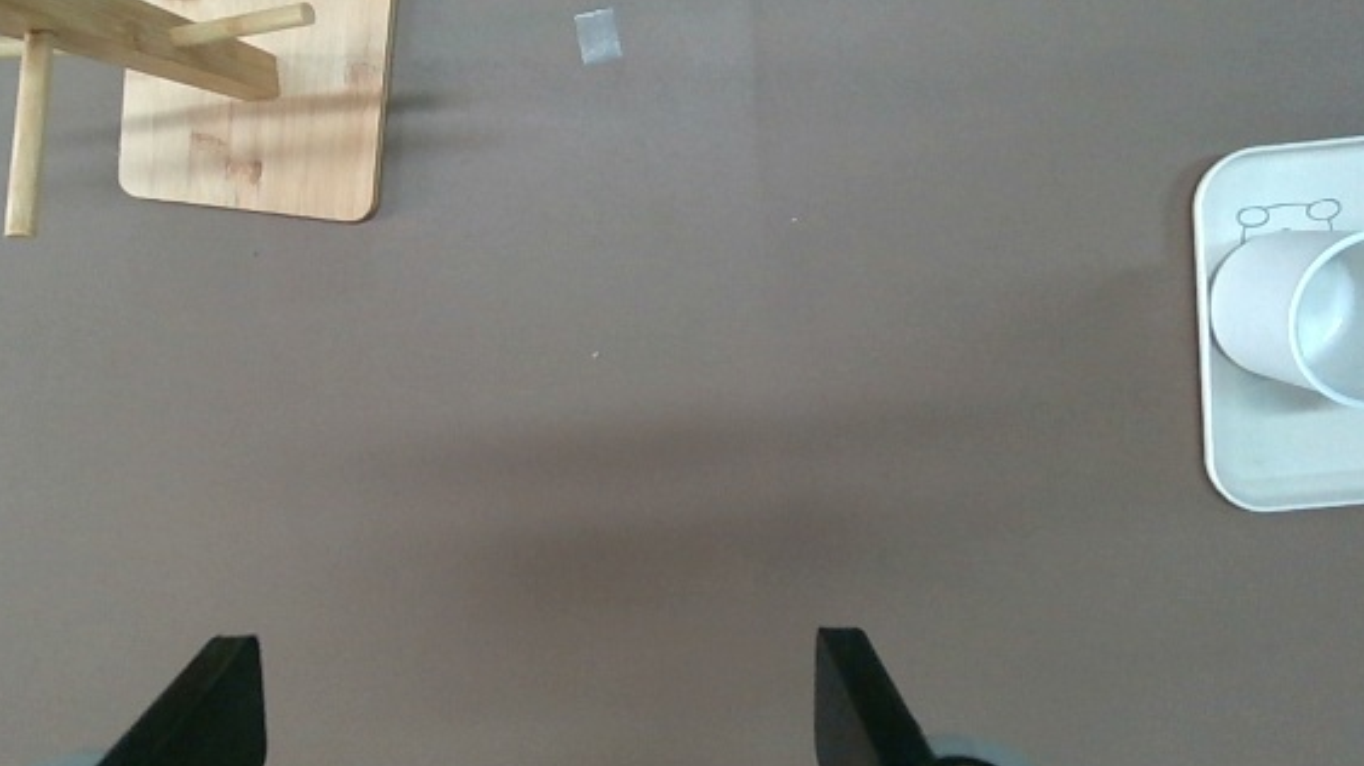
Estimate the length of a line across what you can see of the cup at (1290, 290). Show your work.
Actual size ≈ 8.5 cm
Endpoints: (1290, 231), (1290, 384)
Size in pixels = 384 − 231 = 153 px
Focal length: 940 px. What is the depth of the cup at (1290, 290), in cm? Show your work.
Distance = focal length × actual size / size in pixels = 940 × 8.5 / 153 = 52.2 cm
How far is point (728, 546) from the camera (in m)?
0.590
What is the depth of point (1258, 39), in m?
0.546
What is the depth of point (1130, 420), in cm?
57.1
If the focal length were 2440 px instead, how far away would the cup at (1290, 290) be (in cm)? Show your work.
Distance = focal length × actual size / size in pixels = 2440 × 8.5 / 153 = 135.6 cm
